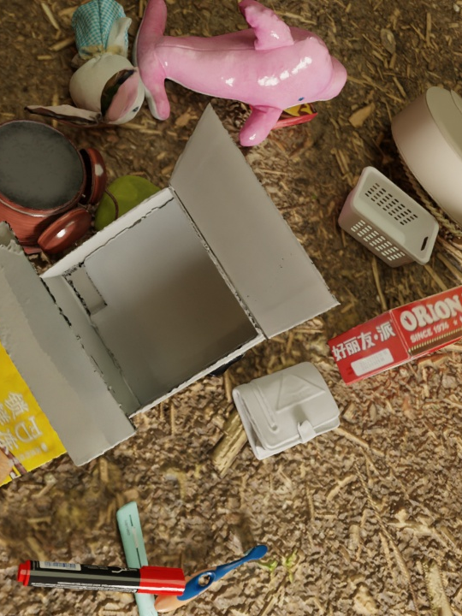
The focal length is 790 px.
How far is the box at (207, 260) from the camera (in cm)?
64.0
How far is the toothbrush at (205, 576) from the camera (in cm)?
73.9
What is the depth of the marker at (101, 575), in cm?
68.0
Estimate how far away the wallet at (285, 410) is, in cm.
84.3
